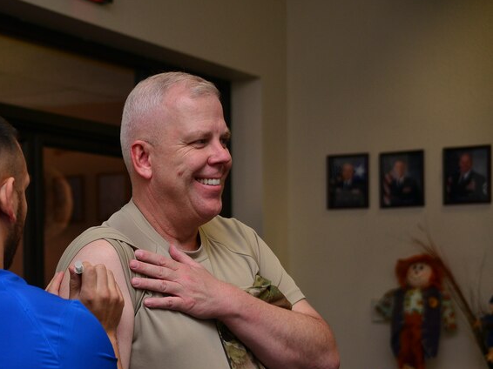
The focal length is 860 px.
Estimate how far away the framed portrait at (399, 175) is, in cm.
493.0
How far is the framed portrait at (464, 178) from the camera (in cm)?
473.0
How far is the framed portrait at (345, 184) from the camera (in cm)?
509.4
